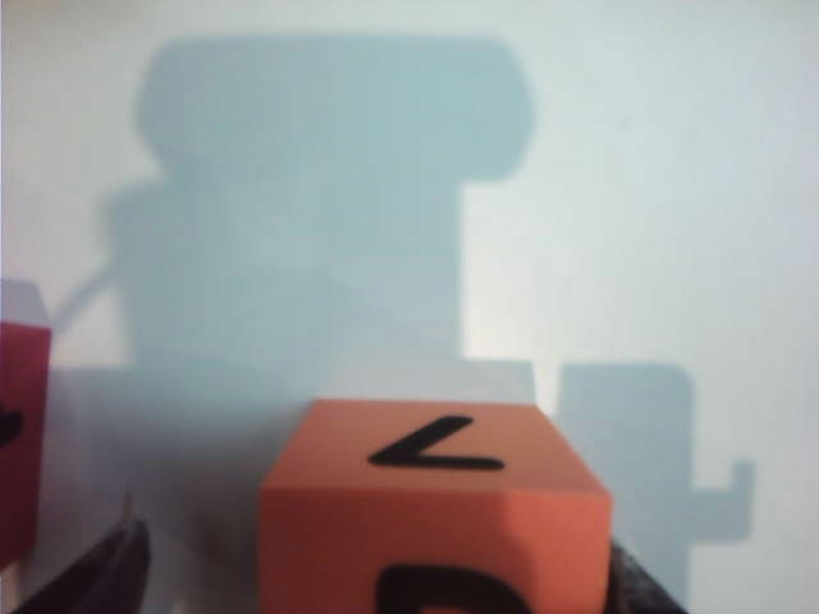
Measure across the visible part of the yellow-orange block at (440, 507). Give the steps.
Physical size ≈ 4.9 cm
Edges: (260, 507), (609, 507)
Apparent size = 609 − 260 = 349 px
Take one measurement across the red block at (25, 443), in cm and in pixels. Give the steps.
Physical size ≈ 5.9 cm
Edges: (25, 287), (25, 551)
Apparent size = 551 − 287 = 264 px
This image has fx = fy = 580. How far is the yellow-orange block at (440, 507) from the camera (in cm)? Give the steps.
Depth = focal length × physical size / apparent size = 580 × 4.9 / 349 = 8.1 cm
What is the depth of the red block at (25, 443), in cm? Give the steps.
Depth = focal length × physical size / apparent size = 580 × 5.9 / 264 = 13.0 cm
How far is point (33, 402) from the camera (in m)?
0.13
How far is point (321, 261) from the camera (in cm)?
13.0
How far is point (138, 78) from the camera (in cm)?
12.6
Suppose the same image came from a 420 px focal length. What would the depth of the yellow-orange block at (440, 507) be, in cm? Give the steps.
Depth = focal length × physical size / apparent size = 420 × 4.9 / 349 = 5.9 cm
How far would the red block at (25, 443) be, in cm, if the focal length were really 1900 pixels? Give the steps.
Depth = focal length × physical size / apparent size = 1900 × 5.9 / 264 = 42.5 cm
